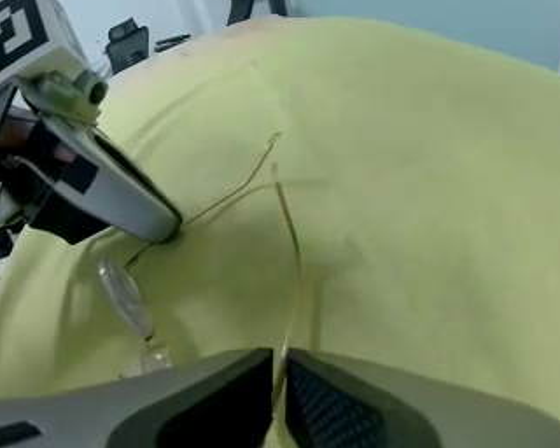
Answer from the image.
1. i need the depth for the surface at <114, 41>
145.9cm.
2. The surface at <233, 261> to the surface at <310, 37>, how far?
49.7cm.
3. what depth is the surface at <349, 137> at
21.3cm.
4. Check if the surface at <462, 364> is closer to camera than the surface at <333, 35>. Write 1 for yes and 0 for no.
1
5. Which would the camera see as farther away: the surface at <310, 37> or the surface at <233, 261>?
The surface at <310, 37>.
